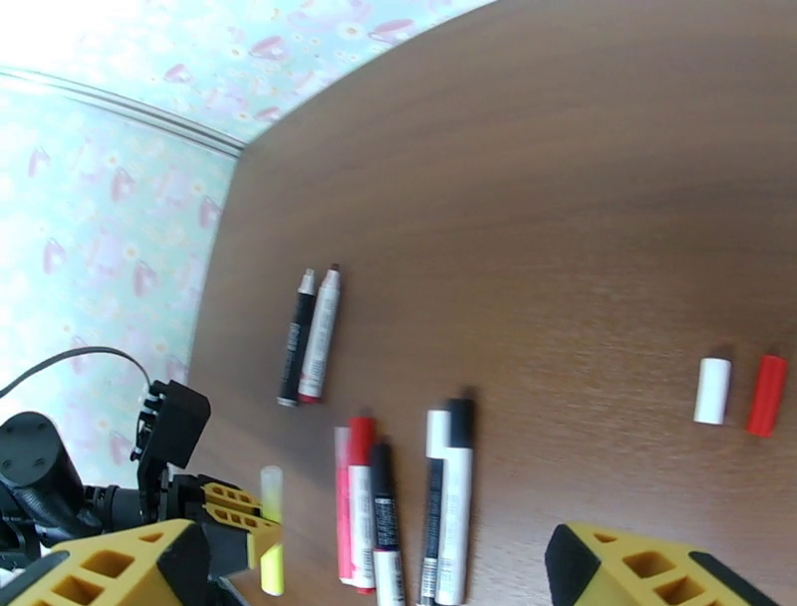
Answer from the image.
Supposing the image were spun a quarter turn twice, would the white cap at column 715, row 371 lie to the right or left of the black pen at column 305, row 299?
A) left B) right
A)
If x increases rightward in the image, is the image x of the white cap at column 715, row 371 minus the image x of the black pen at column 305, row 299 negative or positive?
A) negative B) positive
B)
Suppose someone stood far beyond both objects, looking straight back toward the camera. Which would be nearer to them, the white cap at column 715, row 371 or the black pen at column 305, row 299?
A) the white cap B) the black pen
B)
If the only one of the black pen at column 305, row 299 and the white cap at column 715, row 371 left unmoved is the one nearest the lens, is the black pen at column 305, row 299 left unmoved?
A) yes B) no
B)
